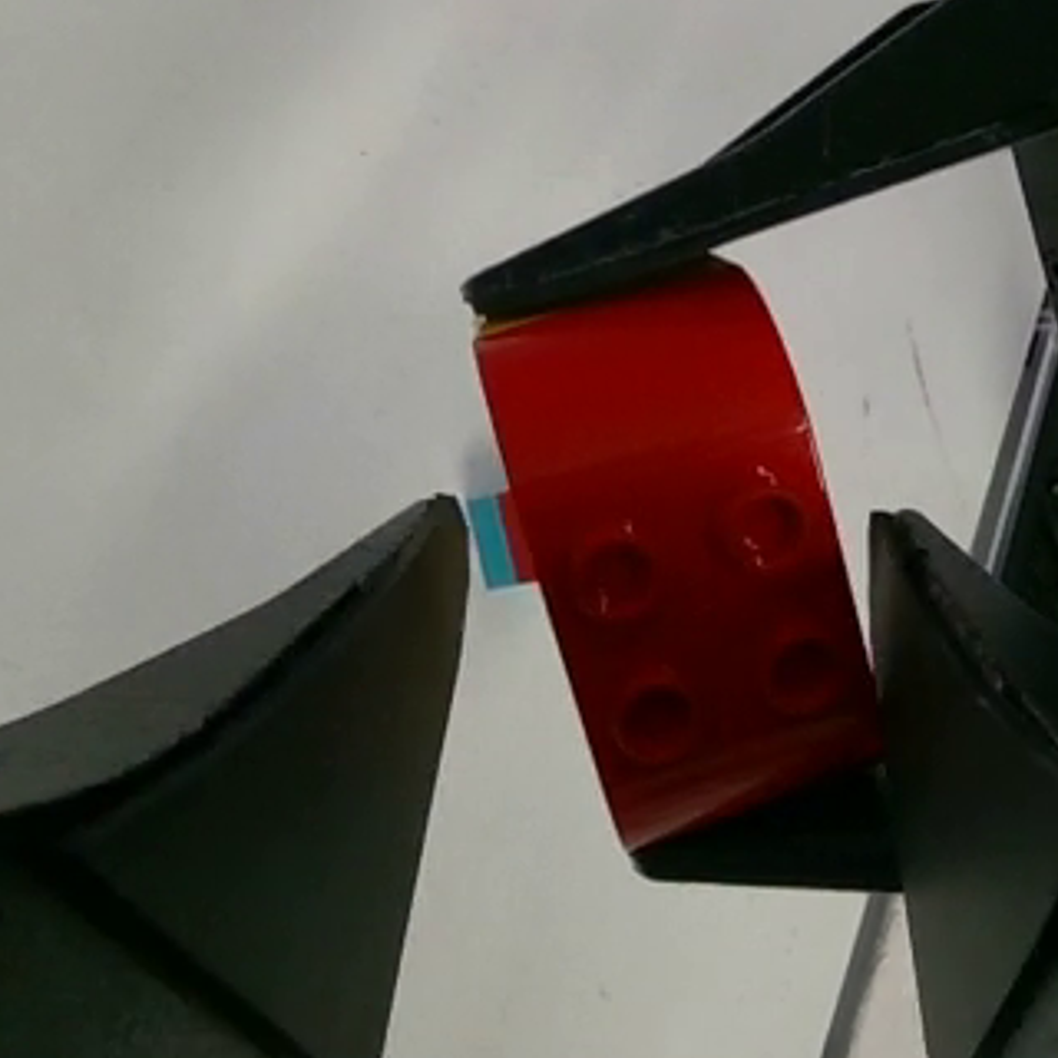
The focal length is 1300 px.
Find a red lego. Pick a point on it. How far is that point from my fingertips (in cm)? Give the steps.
Where the fingertips would meet: pixel (661, 529), depth ≈ 14.9 cm
Red lego: pixel (656, 434), depth ≈ 13.0 cm
Forward = object depth − fingertip depth = 13.0 − 14.9 = -1.9 cm
Right of the fingertips ≈ 0.0 cm
Down from the fingertips ≈ -1.2 cm
Straight-line distance = √(forward² + right² + down²) = √((-1.9)² + 0.0² + (-1.2)²) = 2.2 cm
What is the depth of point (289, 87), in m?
0.435
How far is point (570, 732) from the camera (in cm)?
45.3
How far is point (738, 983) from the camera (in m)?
0.478
